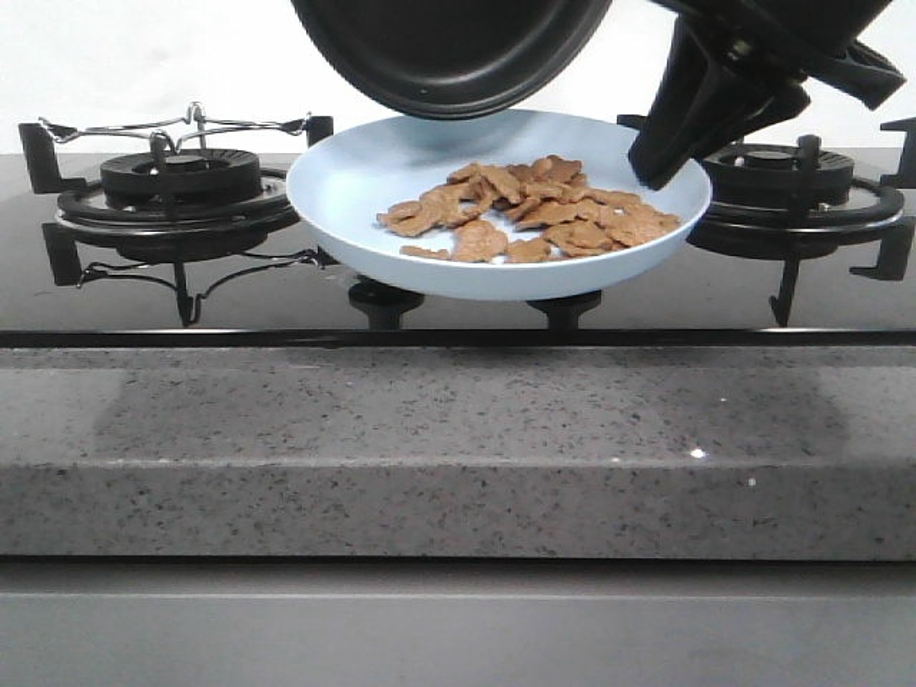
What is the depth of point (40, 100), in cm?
77.8
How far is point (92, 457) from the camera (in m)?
0.24
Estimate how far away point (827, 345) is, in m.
0.31
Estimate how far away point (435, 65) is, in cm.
35.2
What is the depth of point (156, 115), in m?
0.78
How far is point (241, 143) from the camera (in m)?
0.79
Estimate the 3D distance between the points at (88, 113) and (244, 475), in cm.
70.9
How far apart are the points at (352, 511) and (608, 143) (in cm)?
23.6
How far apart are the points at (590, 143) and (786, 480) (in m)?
0.21
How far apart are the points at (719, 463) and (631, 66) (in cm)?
62.4
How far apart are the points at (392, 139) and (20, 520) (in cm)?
24.7
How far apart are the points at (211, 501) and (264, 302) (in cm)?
64.2
